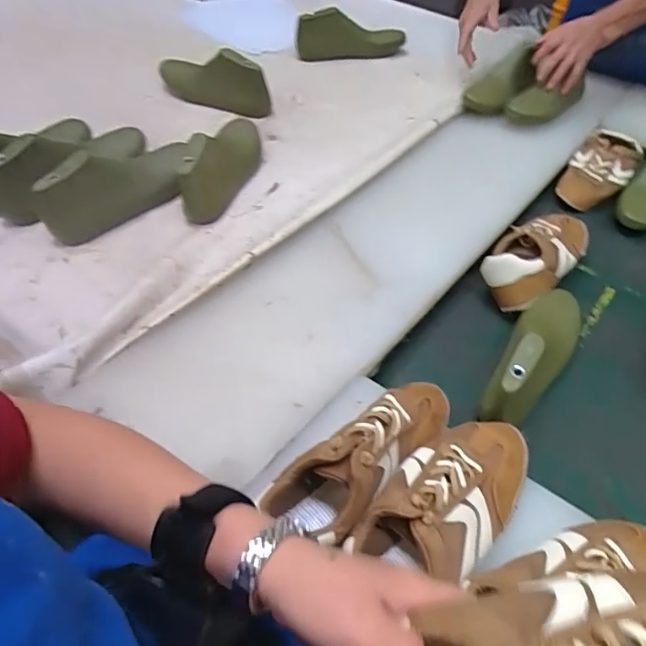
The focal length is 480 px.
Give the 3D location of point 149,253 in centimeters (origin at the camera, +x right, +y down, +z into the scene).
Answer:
(-23.4, -9.0, 73.4)

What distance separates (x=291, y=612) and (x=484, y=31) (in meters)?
1.182

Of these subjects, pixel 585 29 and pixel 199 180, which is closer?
pixel 199 180

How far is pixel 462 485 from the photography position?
434 millimetres

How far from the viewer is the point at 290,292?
26.82 inches

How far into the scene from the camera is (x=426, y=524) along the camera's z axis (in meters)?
0.396

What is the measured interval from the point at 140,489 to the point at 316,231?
0.508m

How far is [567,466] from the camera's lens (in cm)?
52.5

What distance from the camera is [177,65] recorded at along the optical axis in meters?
1.035

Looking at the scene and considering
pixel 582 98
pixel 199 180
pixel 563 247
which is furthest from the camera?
pixel 582 98

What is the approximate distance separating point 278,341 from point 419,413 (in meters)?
0.208

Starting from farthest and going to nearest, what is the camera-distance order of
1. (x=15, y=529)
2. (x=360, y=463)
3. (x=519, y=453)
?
(x=519, y=453) > (x=360, y=463) > (x=15, y=529)

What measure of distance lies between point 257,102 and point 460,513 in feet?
2.687

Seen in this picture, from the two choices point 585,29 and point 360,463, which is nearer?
point 360,463

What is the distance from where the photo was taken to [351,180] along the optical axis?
856 mm

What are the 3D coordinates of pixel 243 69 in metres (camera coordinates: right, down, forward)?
(-0.129, -0.442, 0.942)

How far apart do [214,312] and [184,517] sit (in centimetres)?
39.8

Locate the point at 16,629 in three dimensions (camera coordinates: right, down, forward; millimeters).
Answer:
(-122, 126, 206)

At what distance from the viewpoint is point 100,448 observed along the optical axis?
1.045 feet

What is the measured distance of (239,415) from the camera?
55.3 cm

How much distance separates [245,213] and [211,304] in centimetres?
20.0

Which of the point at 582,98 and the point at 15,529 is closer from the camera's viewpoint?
the point at 15,529

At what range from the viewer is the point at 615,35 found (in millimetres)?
947
